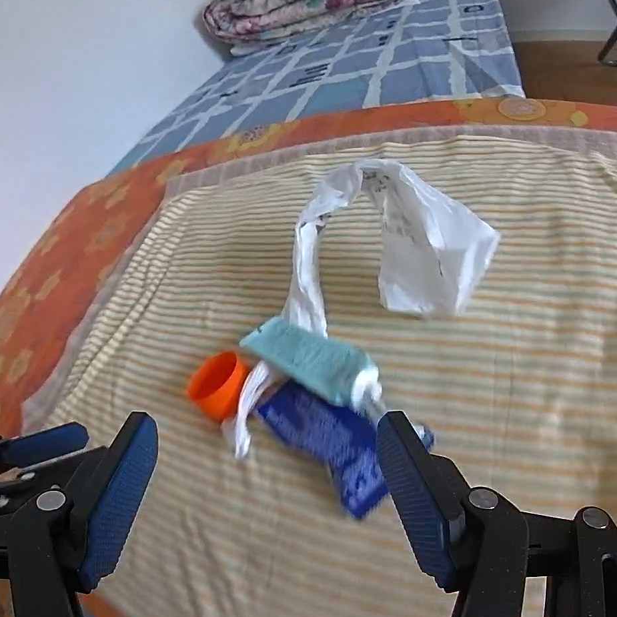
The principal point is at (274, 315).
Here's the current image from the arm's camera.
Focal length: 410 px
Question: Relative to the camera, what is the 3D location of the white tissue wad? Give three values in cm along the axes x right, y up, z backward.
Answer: [9.6, 3.2, -21.8]

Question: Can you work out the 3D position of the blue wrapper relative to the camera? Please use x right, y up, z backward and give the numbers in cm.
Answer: [3.9, -7.0, -22.1]

